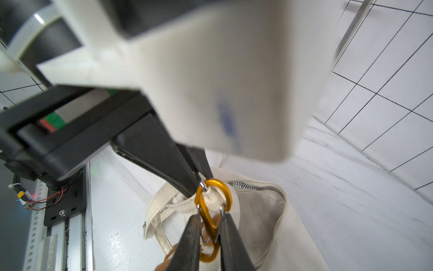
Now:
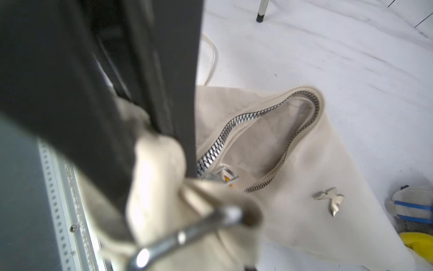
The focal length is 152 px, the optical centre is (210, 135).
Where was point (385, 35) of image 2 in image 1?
[341, 158]
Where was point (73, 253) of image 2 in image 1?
out of view
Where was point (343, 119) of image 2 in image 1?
[325, 239]
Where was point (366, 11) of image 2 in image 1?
[323, 137]
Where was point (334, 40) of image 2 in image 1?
[304, 160]
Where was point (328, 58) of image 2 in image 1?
[302, 175]
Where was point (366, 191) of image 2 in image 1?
out of view
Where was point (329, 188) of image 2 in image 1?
out of view
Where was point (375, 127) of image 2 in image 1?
[355, 249]
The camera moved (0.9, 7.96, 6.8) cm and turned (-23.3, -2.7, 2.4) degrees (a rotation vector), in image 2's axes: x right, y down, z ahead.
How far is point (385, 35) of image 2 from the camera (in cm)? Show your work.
Match in image 1: (341, 158)
Lens distortion: small, but non-square pixels can throw off triangulation
Depth by eye ≈ 34.0 cm
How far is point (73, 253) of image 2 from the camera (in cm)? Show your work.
Match in image 1: out of view, so can't triangulate
Depth by eye ≈ 23.3 cm
